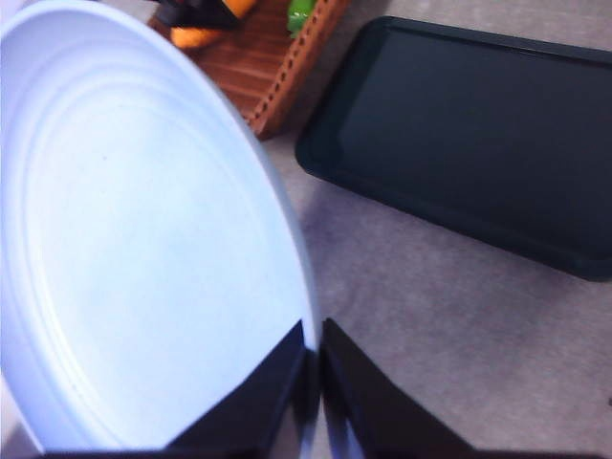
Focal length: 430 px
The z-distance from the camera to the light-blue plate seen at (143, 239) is 17.7 cm.
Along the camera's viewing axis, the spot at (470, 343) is 28.6 cm out.
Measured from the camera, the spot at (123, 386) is 19.4 cm away.
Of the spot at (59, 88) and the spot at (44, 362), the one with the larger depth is the spot at (44, 362).
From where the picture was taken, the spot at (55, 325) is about 21.6 cm away.
